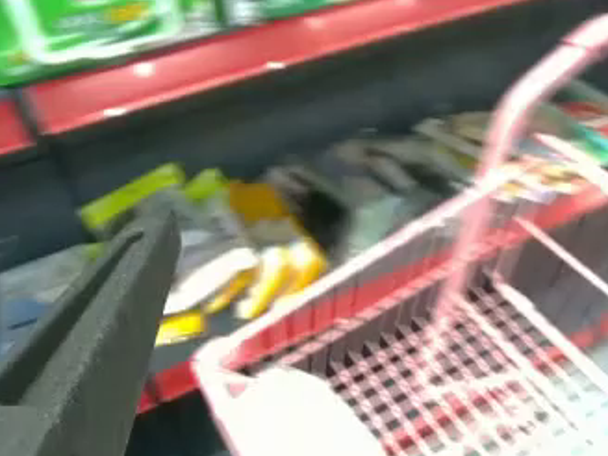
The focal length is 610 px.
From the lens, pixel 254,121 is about 96.1 cm away.
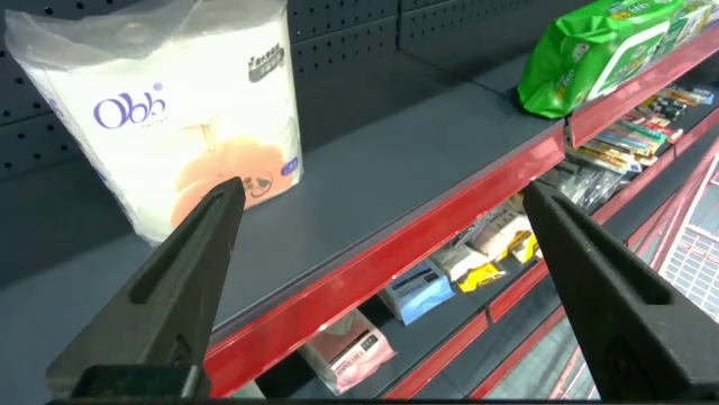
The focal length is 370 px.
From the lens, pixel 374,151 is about 40.6 cm away.
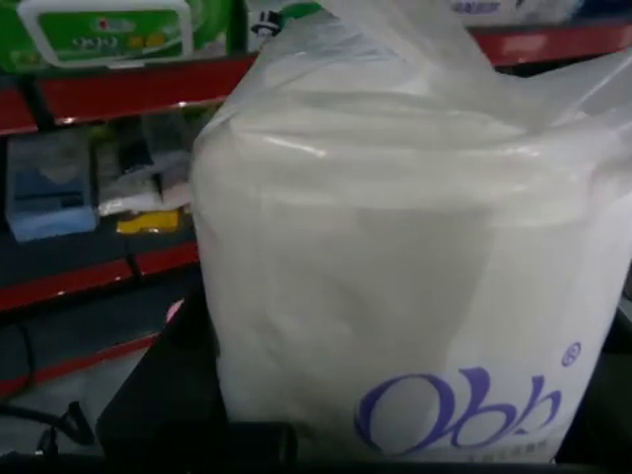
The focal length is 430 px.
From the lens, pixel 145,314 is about 111.6 cm away.
